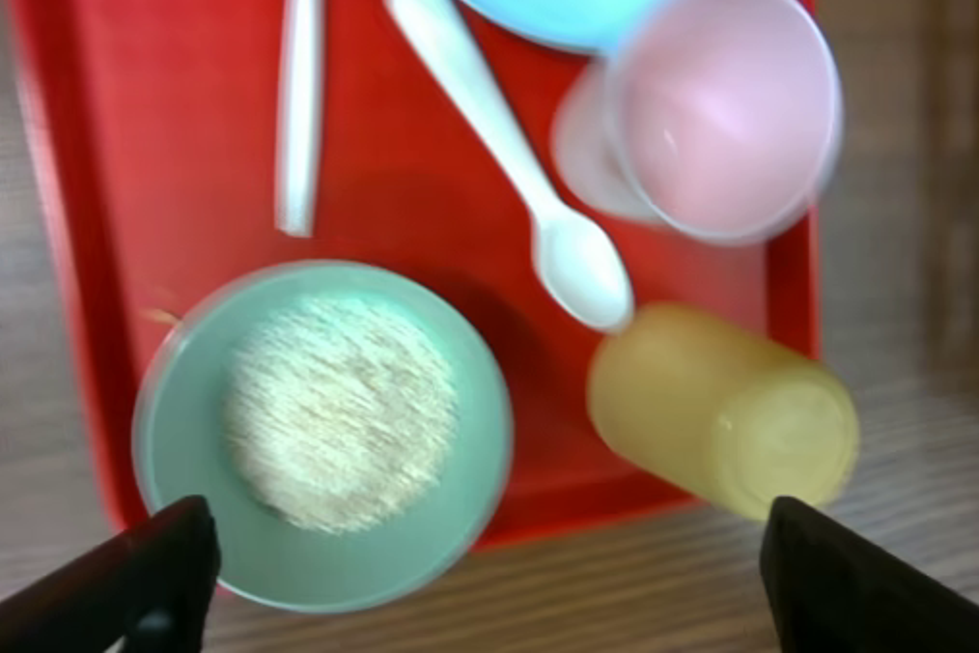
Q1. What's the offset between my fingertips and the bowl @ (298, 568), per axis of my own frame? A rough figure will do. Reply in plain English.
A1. Should be 7 centimeters to the left, 11 centimeters down and 9 centimeters forward.

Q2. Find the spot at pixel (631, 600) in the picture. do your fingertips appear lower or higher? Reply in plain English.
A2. The fingertips are higher in the picture.

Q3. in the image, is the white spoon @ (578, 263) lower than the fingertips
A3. No.

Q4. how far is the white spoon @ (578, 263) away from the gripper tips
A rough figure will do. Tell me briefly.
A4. Something like 17 centimeters.

